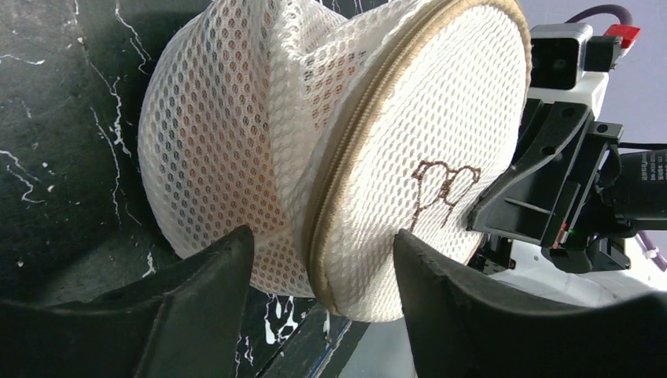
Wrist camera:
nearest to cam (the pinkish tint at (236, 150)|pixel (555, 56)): the pinkish tint at (236, 150)
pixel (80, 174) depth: 13.9 cm
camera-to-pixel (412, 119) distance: 12.2 cm
